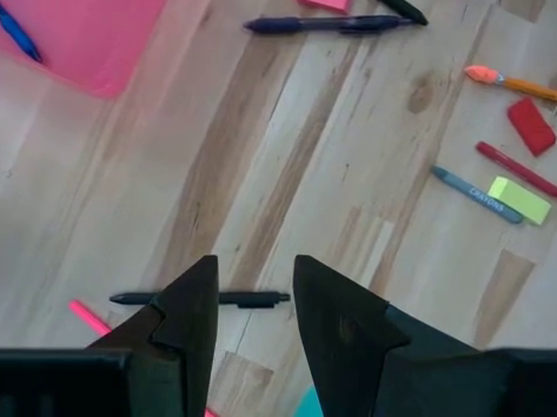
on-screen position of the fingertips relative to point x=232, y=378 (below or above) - above
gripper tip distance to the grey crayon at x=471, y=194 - 293 mm
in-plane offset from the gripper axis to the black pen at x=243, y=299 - 2 mm to the right, 122 mm down
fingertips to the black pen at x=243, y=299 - 212 mm
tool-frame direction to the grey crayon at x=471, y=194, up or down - down
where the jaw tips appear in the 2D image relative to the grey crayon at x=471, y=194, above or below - below
